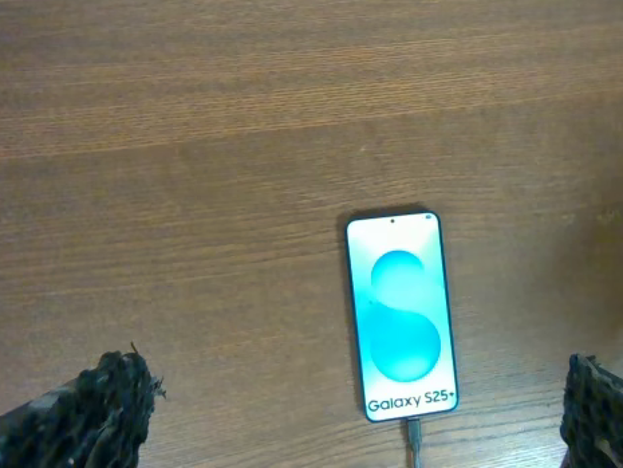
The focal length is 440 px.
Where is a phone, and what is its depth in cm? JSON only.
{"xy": [397, 264], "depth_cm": 33.9}
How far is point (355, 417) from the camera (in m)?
0.34
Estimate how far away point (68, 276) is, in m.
0.32
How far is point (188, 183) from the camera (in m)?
0.33
